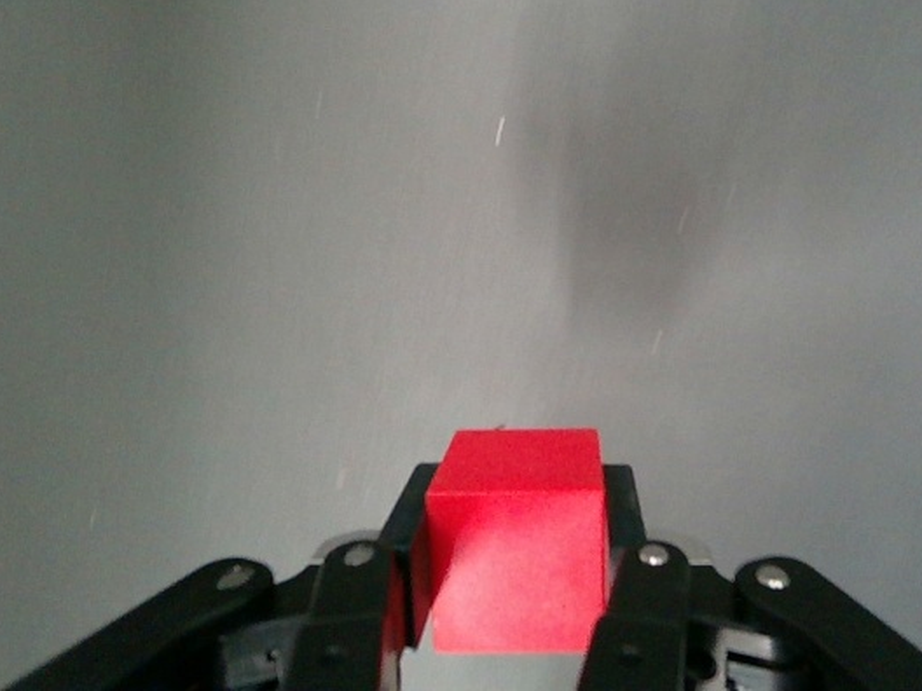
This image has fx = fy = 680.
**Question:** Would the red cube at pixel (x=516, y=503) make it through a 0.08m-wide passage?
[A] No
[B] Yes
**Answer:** B

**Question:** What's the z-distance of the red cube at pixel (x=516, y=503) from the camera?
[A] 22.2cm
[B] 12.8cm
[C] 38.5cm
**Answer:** B

